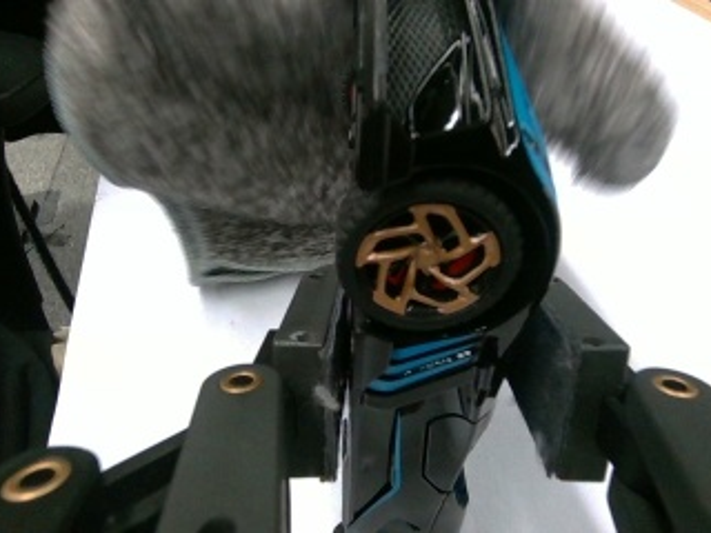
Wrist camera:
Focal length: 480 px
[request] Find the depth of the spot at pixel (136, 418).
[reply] About 0.181 m
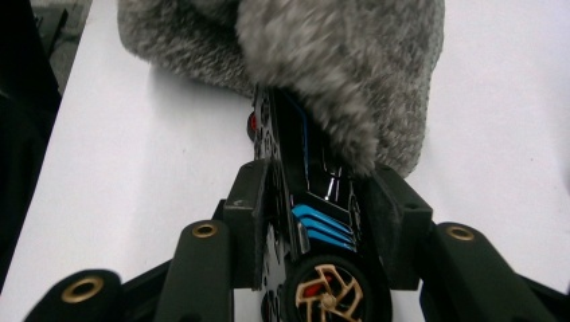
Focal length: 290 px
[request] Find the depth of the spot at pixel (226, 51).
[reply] About 0.154 m
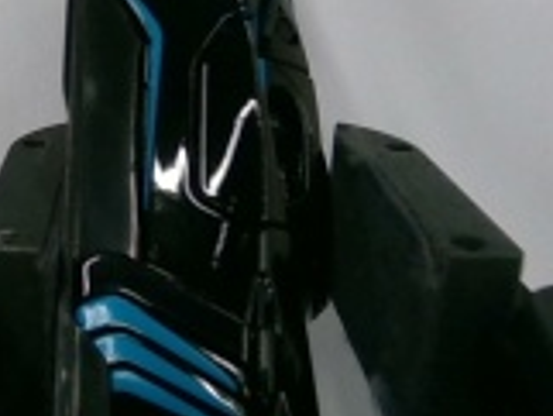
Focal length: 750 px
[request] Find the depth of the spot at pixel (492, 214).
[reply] About 0.162 m
